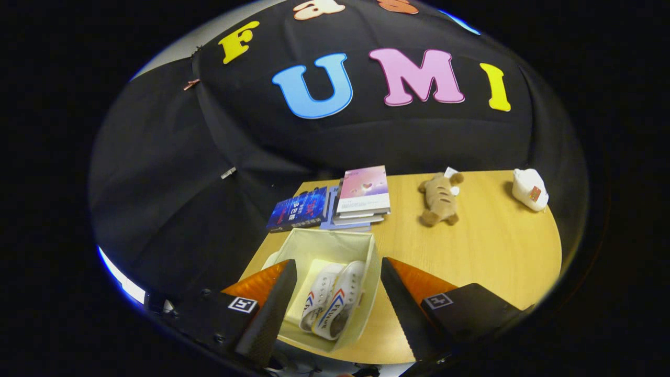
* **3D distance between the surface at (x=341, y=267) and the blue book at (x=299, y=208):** 31.7 cm.
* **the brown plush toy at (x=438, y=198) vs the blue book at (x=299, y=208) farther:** The blue book.
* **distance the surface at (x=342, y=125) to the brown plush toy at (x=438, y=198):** 49.7 cm.
